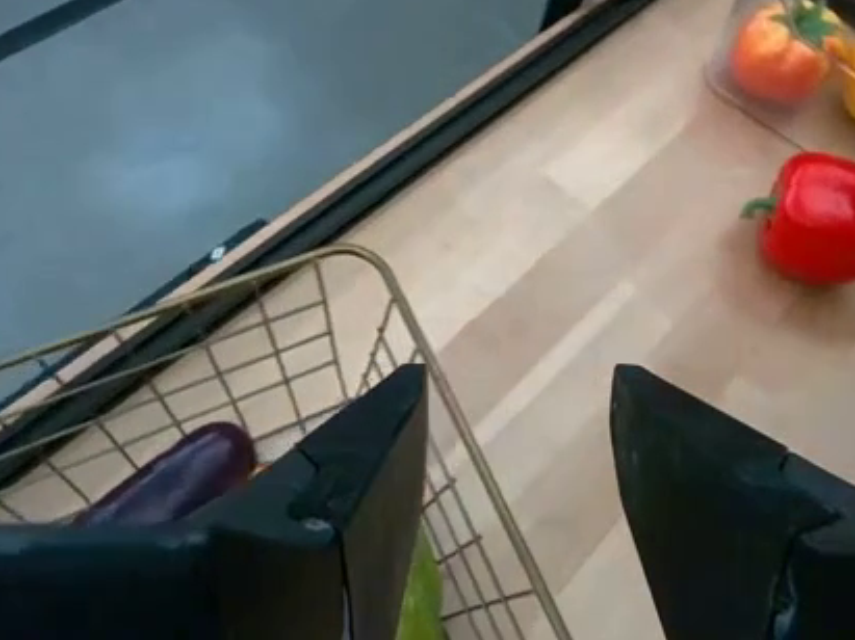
Question: my fingertips and the purple eggplant, less than 48 centimetres apart?
(1) Yes
(2) No
Answer: 1

